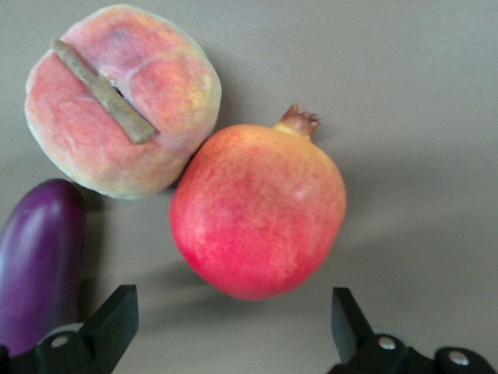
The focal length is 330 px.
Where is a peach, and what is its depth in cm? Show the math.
Pixel: (165, 75)
Endpoints: (61, 170), (186, 34)
Span in the image = √((186 − 61)² + (170 − 34)²) = 185 px
Actual span ≈ 6.4 cm
Depth = focal length × actual span ÷ span in the image = 330 × 6.4 ÷ 185 = 11.4 cm
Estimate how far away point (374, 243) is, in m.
0.189
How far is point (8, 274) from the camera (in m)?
0.154
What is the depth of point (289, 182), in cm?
13.2
